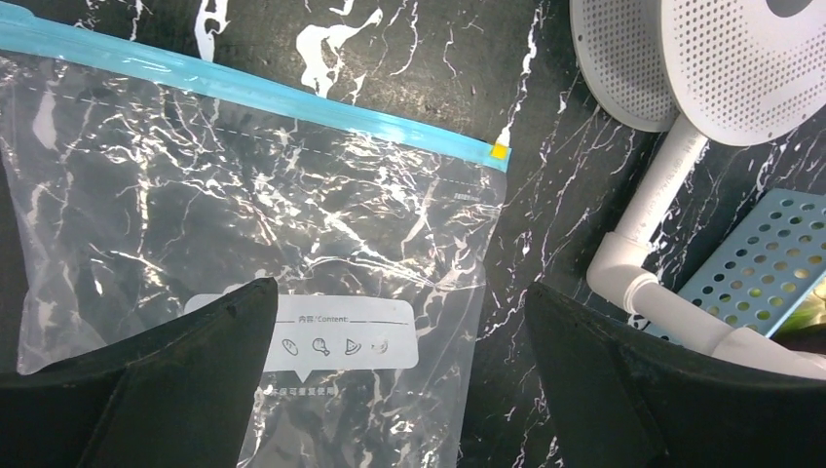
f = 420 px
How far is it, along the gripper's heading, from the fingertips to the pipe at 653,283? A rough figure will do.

85 millimetres

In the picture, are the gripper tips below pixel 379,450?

no

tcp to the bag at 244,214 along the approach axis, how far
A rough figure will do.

80 millimetres

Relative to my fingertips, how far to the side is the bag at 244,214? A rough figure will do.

left 89 millimetres

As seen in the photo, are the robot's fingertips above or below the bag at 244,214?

below

